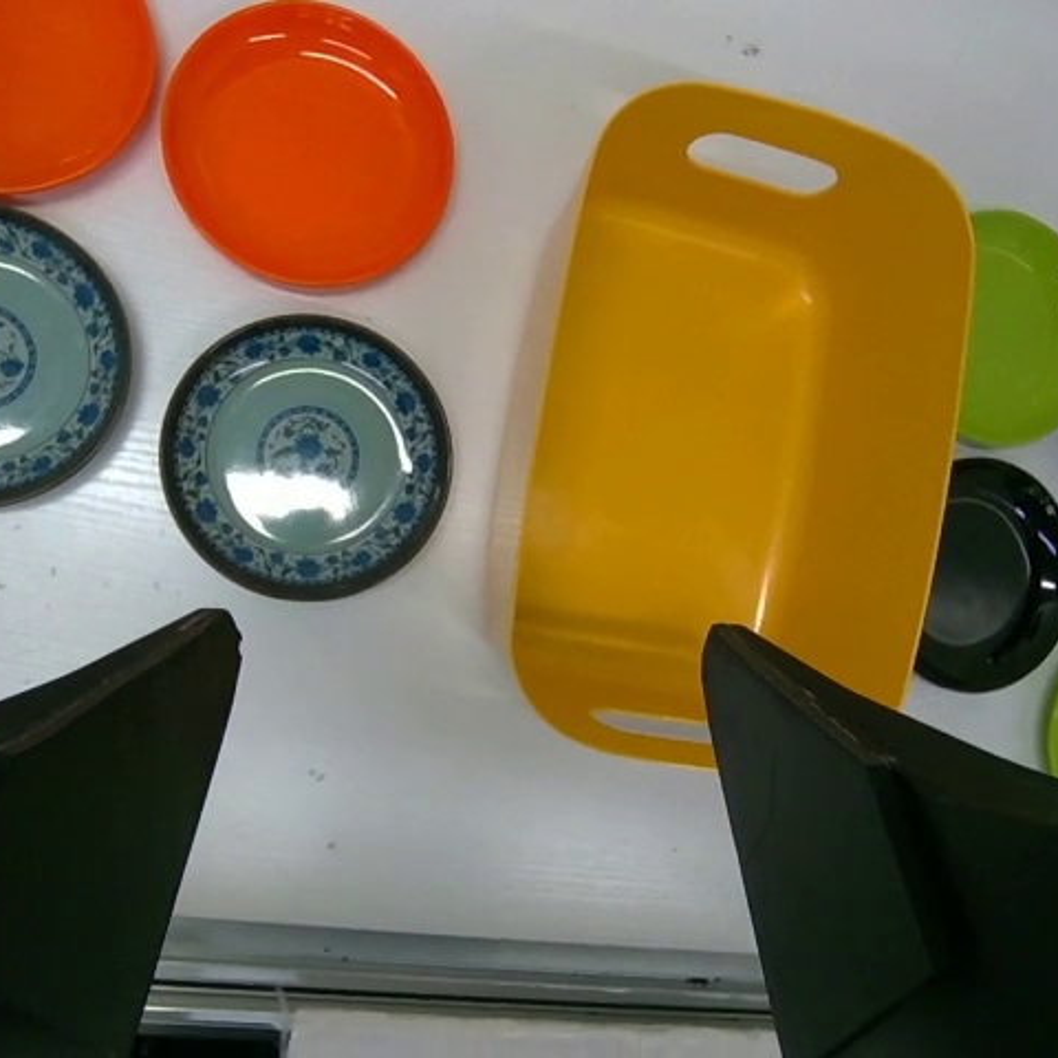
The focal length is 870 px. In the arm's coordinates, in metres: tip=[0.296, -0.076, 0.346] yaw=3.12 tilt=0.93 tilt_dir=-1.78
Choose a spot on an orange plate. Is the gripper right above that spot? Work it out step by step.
Orange plate: at (307, 131)
Going straight down, the gripper lands at: (343, 581)
Offset right in the image ≈ -0.023 m
Offset up in the image ≈ 0.242 m
Image right, in the arm's axes = (cos(yaw), sin(yaw)) = (cos(3.12), sin(3.12)) = (-1.000, 0.022)
Image up, in the arm's axes = (-sin(yaw), cos(yaw)) = (-0.022, -1.000)
Move = offset right · image right + offset up · image up = -0.023 · (-1.000, 0.022) + 0.242 · (-0.022, -1.000) = (0.018, -0.243) m
New position = tip + move = (0.296, -0.076) + (0.018, -0.243) = (0.314, -0.319) m
Length of the move = √(0.018² + (-0.243)²) = 0.244 m
Lined up (within 0.02 m)? 0.244 ≥ 0.02, so no
